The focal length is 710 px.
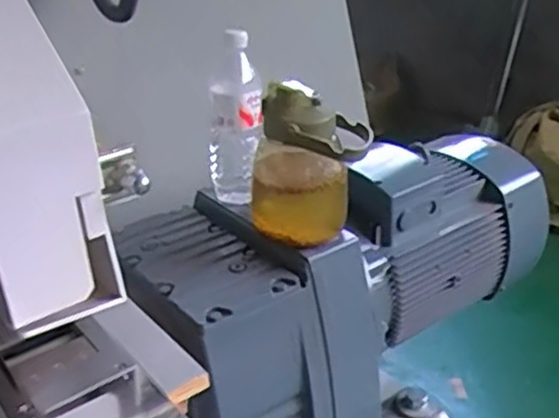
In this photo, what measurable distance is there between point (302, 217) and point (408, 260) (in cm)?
22.5

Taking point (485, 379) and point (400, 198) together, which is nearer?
point (400, 198)

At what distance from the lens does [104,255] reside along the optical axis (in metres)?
0.721

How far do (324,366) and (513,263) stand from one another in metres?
0.415

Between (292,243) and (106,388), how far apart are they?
10.56 inches

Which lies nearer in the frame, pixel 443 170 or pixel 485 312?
pixel 443 170

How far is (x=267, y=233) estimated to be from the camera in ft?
2.832

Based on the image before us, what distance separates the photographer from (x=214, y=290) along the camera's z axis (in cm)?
82.0

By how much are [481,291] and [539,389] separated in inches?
37.34

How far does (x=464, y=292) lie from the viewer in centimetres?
108.0

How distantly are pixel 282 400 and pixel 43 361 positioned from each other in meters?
0.289

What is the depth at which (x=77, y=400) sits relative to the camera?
744 mm

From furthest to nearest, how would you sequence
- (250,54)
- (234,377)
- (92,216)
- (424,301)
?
(250,54)
(424,301)
(234,377)
(92,216)

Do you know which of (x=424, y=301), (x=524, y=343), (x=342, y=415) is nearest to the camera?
(x=342, y=415)

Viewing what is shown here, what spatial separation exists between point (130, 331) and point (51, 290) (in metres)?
0.484

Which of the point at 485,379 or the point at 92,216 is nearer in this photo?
the point at 92,216

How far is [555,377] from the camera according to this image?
6.284 ft

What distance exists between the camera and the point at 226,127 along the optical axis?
36.89 inches

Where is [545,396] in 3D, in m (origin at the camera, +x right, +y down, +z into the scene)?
(0.707, 0.498, 1.885)

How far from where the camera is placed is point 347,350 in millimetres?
906

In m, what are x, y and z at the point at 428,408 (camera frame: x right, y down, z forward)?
(0.220, 0.295, 1.045)

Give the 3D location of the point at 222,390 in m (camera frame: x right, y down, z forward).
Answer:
(-0.066, 0.208, 0.808)

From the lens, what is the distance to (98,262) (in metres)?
0.713
